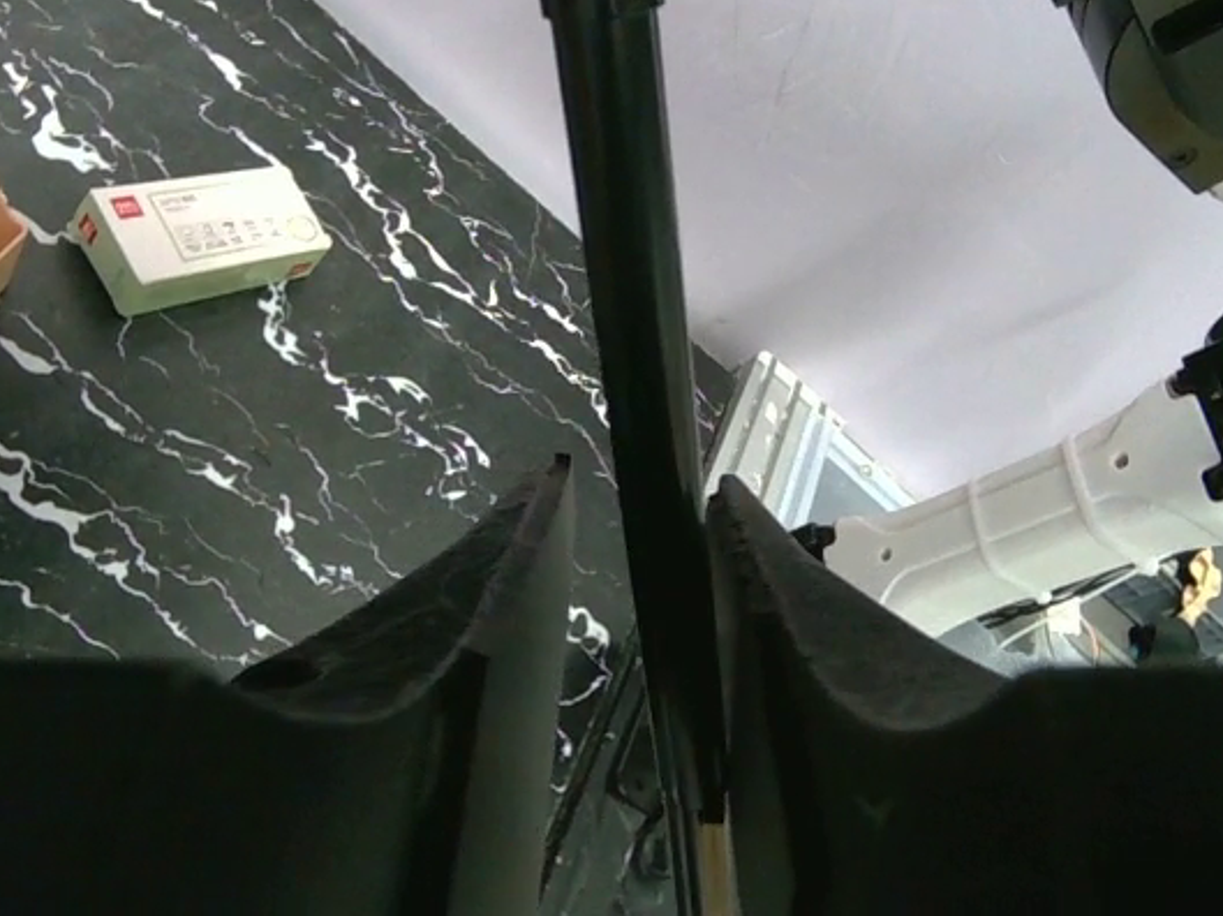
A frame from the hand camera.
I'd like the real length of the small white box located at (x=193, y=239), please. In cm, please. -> 11.7 cm
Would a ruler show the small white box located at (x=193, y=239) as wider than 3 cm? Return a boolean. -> true
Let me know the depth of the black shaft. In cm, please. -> 10.4 cm
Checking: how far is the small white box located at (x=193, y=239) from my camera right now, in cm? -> 50.6 cm
